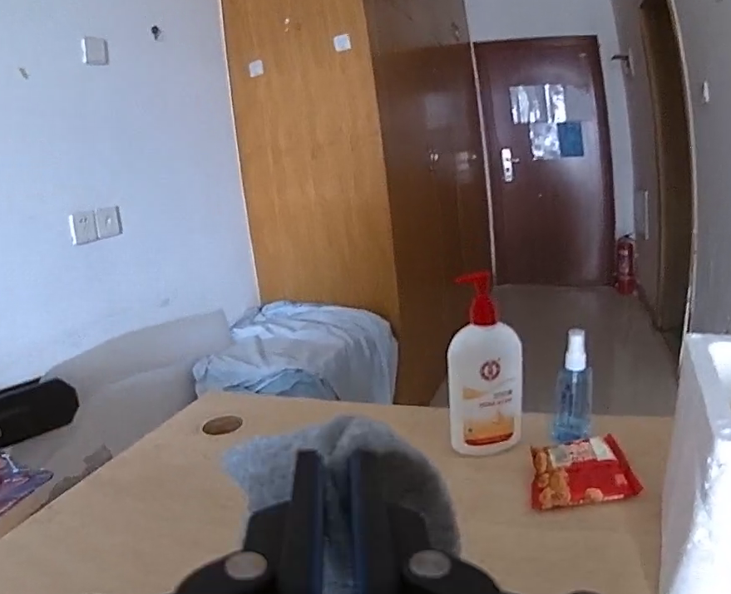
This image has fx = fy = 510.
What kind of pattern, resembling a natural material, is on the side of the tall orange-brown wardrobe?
woodgrain

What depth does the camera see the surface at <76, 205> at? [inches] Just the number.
47.5

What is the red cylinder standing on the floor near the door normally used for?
putting out fires

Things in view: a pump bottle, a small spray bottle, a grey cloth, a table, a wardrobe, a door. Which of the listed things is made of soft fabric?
cloth

